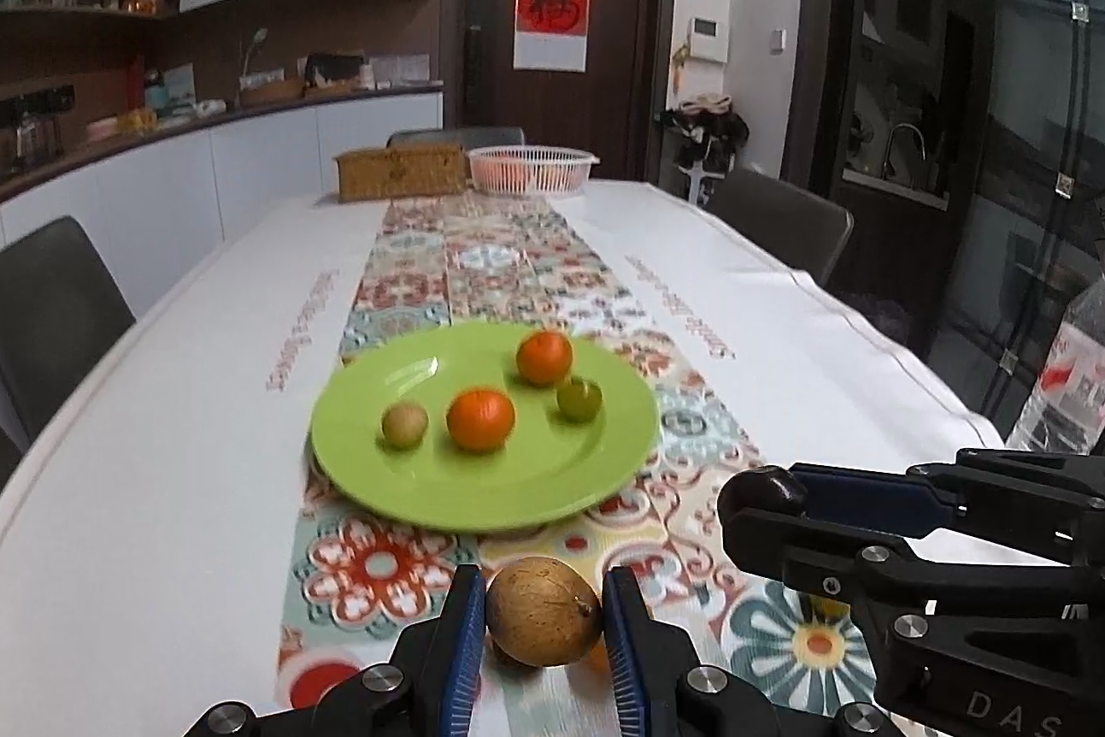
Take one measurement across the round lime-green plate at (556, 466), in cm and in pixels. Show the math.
Real size ≈ 21.3 cm
Opposite edges: (312, 415), (655, 438)
Size in pixels = sqrt((655 - 312)^2 + (438 - 415)^2) = 344 px
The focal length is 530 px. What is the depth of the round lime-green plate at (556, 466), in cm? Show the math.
Distance = focal length * real size / size in pixels = 530 * 21.3 / 344 = 32.8 cm
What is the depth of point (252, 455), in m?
0.31
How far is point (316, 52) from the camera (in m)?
1.51
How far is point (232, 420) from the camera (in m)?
0.34
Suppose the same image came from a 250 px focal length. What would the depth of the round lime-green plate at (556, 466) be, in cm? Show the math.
Distance = focal length * real size / size in pixels = 250 * 21.3 / 344 = 15.5 cm
